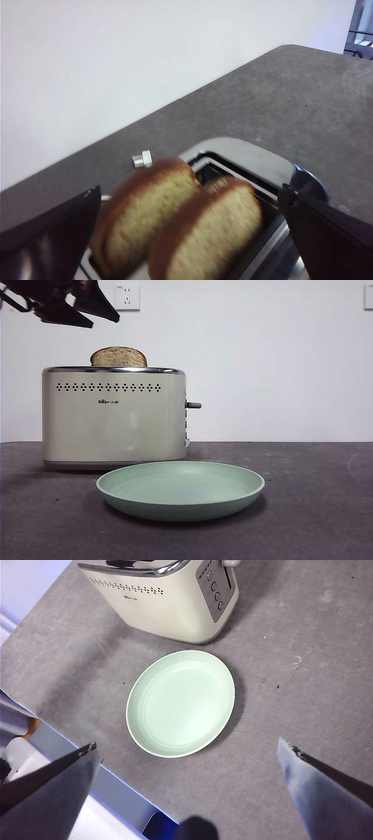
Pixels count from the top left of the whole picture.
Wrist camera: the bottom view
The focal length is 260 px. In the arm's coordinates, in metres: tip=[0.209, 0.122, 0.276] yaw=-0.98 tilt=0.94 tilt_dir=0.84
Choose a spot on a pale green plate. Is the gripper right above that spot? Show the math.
Pale green plate: pixel (182, 703)
Going straight down, the gripper lands at: (250, 814)
Error right in the picture ≈ -0.098 m
Error up in the picture ≈ 0.180 m
Picture right, in the arm's axes = (cos(yaw), sin(yaw)) = (cos(-0.98), sin(-0.98)) = (0.557, -0.830)
Picture up, in the arm's axes = (-sin(yaw), cos(yaw)) = (0.830, 0.557)
Move = error right × picture right + error up × picture up = -0.098 × (0.557, -0.830) + 0.180 × (0.830, 0.557) = (0.095, 0.182) m
Goal = tip + move = (0.209, 0.122) + (0.095, 0.182) = (0.304, 0.304) m
Length of the move = √(0.095² + 0.182²) = 0.205 m
Lined up (within 0.02 m)? 0.205 ≥ 0.02, so no
